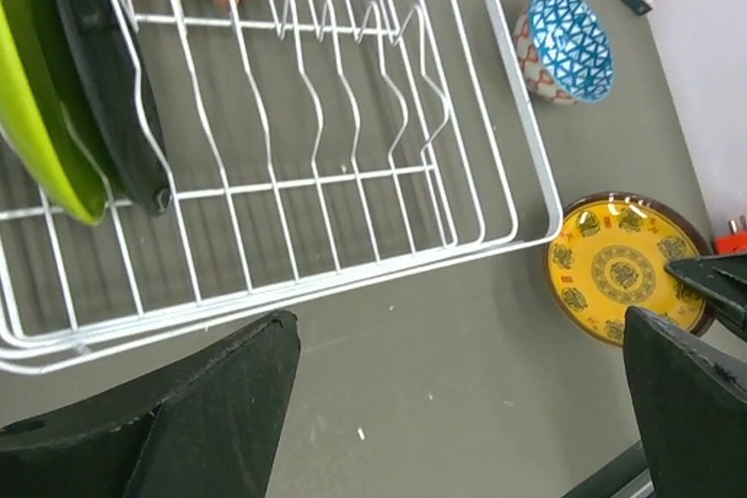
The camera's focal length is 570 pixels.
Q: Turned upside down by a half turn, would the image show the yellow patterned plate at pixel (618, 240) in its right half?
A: no
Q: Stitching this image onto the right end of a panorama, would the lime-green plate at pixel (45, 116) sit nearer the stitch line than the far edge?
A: yes
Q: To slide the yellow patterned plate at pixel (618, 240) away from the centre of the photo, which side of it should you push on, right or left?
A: left
